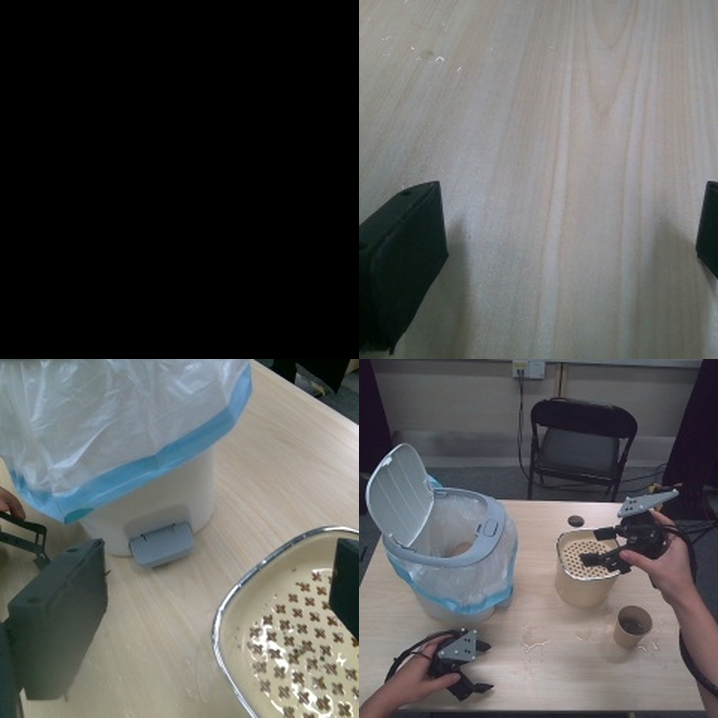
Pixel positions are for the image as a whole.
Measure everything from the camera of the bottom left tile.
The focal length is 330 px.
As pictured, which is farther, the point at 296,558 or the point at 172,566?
the point at 172,566

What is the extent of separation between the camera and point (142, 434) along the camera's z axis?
22.7 centimetres

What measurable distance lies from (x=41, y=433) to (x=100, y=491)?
0.056 m

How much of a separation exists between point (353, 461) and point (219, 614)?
36.1cm

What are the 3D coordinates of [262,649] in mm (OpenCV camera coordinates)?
(53, 71, 206)

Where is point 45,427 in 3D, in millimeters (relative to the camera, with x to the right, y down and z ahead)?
(-85, -71, 208)

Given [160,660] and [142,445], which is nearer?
[142,445]

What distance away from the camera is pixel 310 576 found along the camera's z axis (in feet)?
0.761

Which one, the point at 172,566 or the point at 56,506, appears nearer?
the point at 56,506

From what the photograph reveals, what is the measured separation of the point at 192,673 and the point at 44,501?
203 millimetres

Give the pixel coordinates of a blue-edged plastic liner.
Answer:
[121,433]

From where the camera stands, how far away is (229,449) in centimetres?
48.6

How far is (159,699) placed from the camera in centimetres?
29.3

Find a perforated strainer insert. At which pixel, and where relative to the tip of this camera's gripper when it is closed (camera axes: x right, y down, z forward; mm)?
[292, 657], offset (58, 68, 89)

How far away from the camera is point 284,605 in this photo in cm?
22.2

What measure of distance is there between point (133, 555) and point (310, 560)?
191 millimetres

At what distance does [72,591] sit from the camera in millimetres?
77

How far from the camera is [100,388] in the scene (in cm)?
20.3

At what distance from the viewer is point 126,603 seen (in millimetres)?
354
